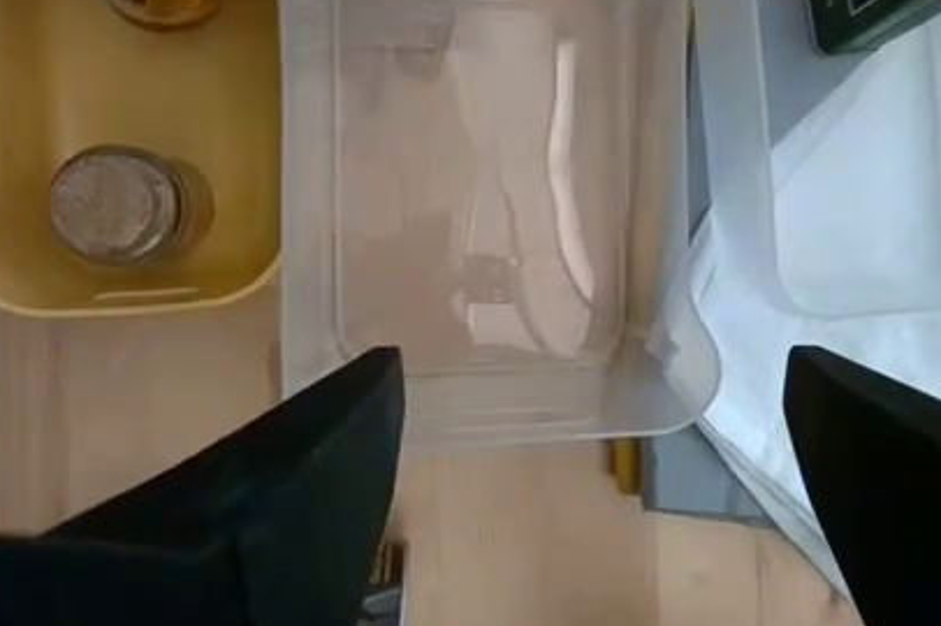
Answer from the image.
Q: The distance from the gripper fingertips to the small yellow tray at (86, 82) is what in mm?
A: 268
